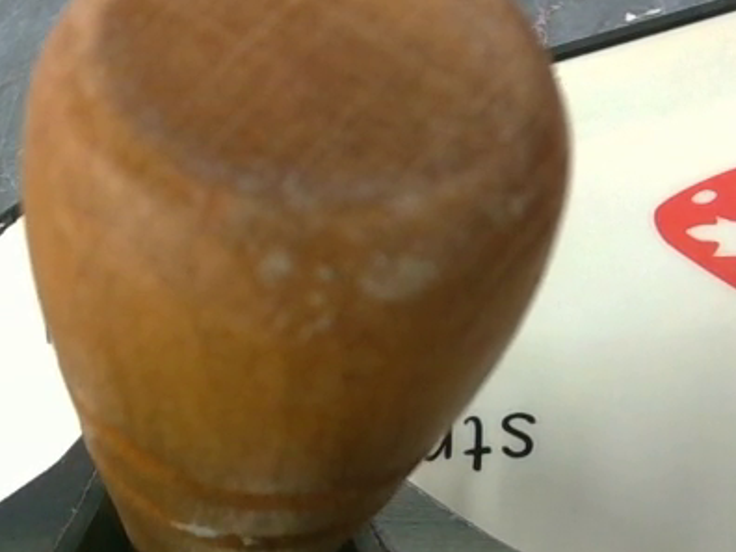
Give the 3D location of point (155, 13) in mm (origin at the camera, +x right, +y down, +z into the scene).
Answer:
(-13, -16, 49)

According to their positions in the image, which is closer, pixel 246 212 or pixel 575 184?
pixel 246 212

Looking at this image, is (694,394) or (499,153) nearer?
(499,153)

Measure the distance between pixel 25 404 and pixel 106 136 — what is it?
0.838 ft

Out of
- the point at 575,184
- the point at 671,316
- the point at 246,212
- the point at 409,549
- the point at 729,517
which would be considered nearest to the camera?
the point at 246,212

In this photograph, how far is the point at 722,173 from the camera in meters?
0.207

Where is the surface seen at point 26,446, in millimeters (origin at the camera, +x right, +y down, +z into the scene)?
(-118, 59, 261)

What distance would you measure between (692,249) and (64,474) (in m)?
0.156

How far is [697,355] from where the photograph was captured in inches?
7.41

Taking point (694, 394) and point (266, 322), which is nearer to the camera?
point (266, 322)

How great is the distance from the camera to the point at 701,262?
198mm

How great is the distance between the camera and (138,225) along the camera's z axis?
4.7cm

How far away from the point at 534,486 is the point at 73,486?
0.122m

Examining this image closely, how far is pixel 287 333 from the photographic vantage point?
48mm

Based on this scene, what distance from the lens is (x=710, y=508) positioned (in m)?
0.172

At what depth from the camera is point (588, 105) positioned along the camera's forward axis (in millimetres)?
228

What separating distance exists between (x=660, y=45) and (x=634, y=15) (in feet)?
0.101

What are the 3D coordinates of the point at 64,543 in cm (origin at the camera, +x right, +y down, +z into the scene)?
(-3.1, 2.8, 7.7)

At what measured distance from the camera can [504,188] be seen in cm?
5.1

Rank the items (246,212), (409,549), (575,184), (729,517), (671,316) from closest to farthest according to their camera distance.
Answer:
(246,212), (409,549), (729,517), (671,316), (575,184)

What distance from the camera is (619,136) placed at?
0.223m

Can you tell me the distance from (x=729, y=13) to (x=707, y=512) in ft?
0.391

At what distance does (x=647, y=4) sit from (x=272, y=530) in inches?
8.73
